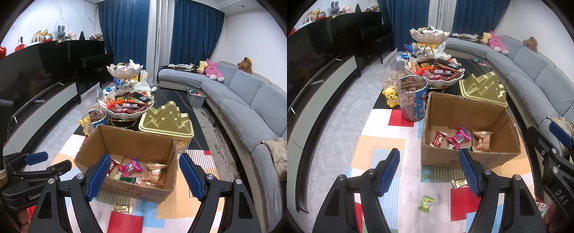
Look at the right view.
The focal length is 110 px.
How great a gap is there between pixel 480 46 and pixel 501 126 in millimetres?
1845

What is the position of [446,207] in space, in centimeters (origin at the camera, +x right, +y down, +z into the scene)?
(4.9, 23.7, 23.3)

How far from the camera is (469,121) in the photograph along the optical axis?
0.338 meters

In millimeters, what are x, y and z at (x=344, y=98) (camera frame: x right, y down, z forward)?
(-1055, -292, 1064)

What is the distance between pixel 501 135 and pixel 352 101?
1358mm

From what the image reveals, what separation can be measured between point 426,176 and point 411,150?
0.094 m

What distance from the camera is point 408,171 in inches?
11.64

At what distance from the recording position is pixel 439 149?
0.618 ft

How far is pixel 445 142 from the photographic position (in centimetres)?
34.2

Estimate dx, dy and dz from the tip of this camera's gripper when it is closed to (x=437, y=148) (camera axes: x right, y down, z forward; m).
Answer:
(0.014, 0.011, 0.056)

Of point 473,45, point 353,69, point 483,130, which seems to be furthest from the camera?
point 473,45

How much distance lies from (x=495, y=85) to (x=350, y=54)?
180.0 cm

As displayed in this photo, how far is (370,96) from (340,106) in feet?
1.359

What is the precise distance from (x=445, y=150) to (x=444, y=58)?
0.544 m

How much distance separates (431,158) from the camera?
23.5cm

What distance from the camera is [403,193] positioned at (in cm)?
25.3

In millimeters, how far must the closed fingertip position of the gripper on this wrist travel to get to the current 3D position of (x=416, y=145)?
225

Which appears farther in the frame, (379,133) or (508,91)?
(508,91)

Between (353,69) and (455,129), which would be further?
(353,69)

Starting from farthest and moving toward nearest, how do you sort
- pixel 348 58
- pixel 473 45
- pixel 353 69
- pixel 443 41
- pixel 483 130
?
pixel 473 45, pixel 353 69, pixel 348 58, pixel 443 41, pixel 483 130

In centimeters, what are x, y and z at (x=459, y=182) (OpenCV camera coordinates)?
(8.6, 17.2, 27.4)

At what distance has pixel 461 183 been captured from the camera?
0.272 meters

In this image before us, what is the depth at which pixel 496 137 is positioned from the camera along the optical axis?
30.4 centimetres

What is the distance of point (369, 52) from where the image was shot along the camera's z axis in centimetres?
140.8

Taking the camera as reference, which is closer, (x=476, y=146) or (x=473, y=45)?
(x=476, y=146)

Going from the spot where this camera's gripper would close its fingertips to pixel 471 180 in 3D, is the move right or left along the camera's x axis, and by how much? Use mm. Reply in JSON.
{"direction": "right", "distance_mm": 35}

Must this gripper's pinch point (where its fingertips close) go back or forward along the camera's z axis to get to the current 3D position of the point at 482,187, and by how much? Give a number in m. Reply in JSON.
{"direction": "back", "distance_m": 0.070}
